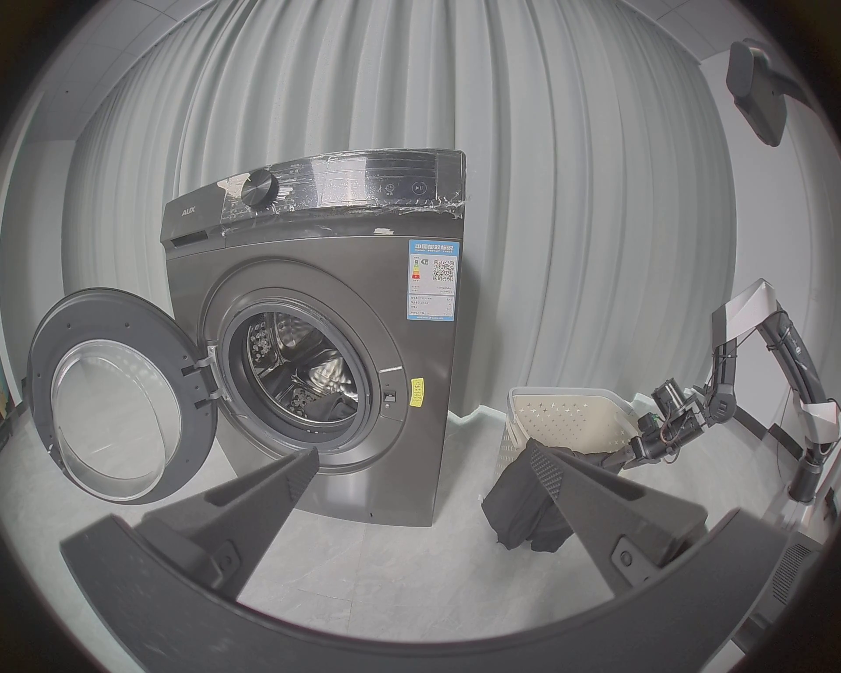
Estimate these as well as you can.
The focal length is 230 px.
Set the gripper width for the blue-and-white label: how wide is it?
(A) 4.5 inches
(B) 2.6 inches
=> B
Is the washing machine nearer to the camera than the yellow sticker, or the other way round?
(A) the washing machine
(B) the yellow sticker
=> B
How far off is the control panel from whoever took this picture?
(A) 14.3 inches
(B) 28.3 inches
(C) 20.2 inches
(D) 10.2 inches
=> D
What's the z-distance of the blue-and-white label from the camera?
(A) 24.8 inches
(B) 51.6 inches
(C) 5.7 inches
(D) 11.9 inches
=> D
what's the real distance the yellow sticker to the control panel
(A) 12.1 inches
(B) 20.9 inches
=> A
